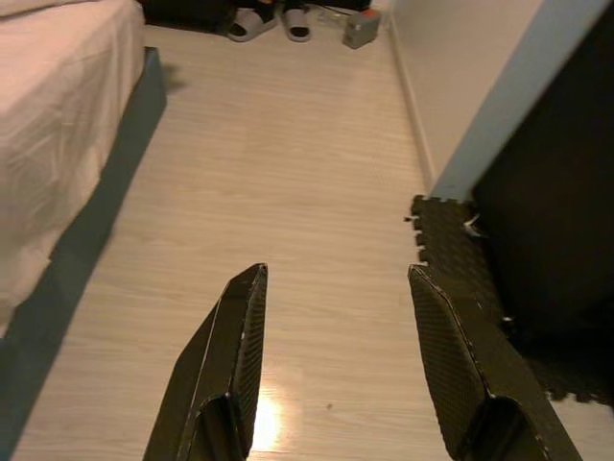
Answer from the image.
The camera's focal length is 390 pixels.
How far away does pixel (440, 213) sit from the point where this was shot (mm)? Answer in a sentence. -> The distance from the camera to pixel (440, 213) is 1149mm.
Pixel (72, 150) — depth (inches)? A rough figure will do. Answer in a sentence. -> The depth of pixel (72, 150) is 30in.
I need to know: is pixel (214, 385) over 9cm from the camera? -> no
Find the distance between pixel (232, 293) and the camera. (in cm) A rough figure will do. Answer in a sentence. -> Relative to the camera, pixel (232, 293) sits at a depth of 9cm.
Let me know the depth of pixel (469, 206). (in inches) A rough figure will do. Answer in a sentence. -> Pixel (469, 206) is at a depth of 46in.
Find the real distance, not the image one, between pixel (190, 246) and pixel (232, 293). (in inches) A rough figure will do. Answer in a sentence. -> A string stretched from pixel (190, 246) to pixel (232, 293) would measure 37in.
